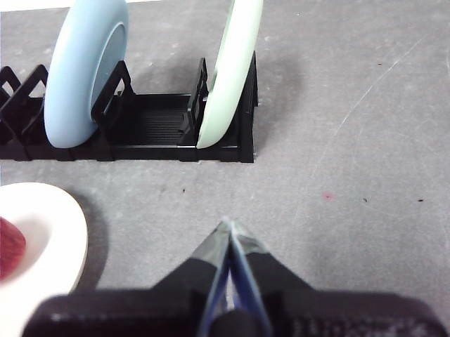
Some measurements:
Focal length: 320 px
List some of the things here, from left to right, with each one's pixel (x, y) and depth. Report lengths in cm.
- red apple: [13, 243]; 30.2 cm
- white plate: [53, 225]; 35.0 cm
- light blue plate: [91, 41]; 29.1 cm
- black dish rack: [131, 126]; 43.7 cm
- white plate: [238, 43]; 25.7 cm

